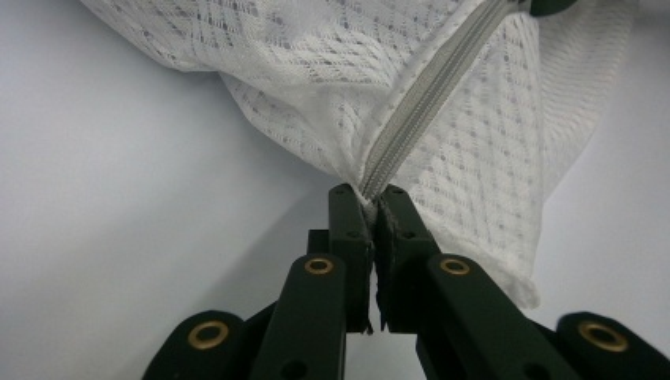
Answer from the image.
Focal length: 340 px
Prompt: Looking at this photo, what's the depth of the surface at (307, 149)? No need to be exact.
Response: 11 cm

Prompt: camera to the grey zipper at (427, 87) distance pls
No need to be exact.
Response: 10 cm

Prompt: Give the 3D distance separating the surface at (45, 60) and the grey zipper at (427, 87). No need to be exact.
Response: 16 cm

